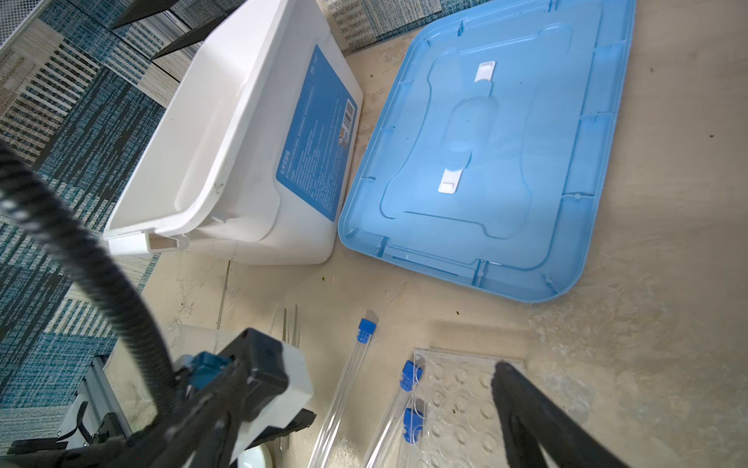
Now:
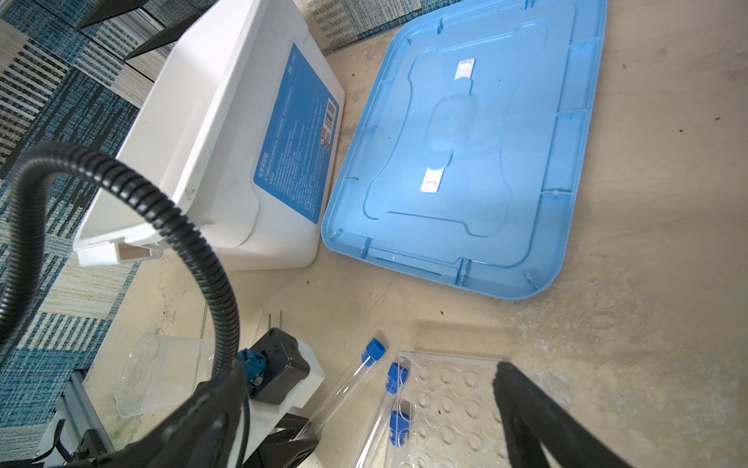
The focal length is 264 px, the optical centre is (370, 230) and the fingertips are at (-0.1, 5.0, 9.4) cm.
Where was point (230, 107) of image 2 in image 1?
[256, 107]
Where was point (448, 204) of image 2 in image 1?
[465, 205]
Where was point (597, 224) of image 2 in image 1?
[620, 230]
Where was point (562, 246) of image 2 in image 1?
[583, 250]
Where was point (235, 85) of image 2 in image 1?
[261, 86]
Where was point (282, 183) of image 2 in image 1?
[302, 180]
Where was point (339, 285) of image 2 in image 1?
[354, 282]
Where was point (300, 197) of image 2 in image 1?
[318, 195]
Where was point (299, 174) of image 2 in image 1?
[318, 172]
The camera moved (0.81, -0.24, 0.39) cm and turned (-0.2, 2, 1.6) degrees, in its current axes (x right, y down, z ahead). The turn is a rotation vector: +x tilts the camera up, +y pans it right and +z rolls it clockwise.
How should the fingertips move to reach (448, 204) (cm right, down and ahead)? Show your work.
Same point in image 1: (465, 205)
Lens distortion: small
Without the rotation = (465, 205) rotated by (0.2, -2, -1.6) degrees = (454, 202)
Parallax in x = 454 − 448 = 6 px, too small to triangulate
Depth ≈ 26.3 cm
Right of the camera = (x − centre x) × depth ÷ focal length = (448 − 370) × 26.3 ÷ 264 = 7.8 cm
Down from the camera = (y − centre y) × depth ÷ focal length = (204 − 230) × 26.3 ÷ 264 = -2.6 cm
Offset = (right, down, depth) − fingertips = (7.8, -2.6, 26.3) − (-0.1, 5.0, 9.4) = (7.9, -7.6, 16.9) cm
Would closing now pinch that exact spot? no
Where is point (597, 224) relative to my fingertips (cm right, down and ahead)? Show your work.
Same point in image 1: (620, 230)
Lens distortion: small
Without the rotation = (620, 230) rotated by (0.2, -2, -1.6) degrees = (603, 222)
Parallax in x = 603 − 597 = 6 px, too small to triangulate
Depth ≈ 20.0 cm
Right of the camera = (x − centre x) × depth ÷ focal length = (597 − 370) × 20.0 ÷ 264 = 17.2 cm
Down from the camera = (y − centre y) × depth ÷ focal length = (224 − 230) × 20.0 ÷ 264 = -0.5 cm
Offset = (right, down, depth) − fingertips = (17.2, -0.5, 20.0) − (-0.1, 5.0, 9.4) = (17.3, -5.5, 10.6) cm
Would closing now pinch that exact spot? no
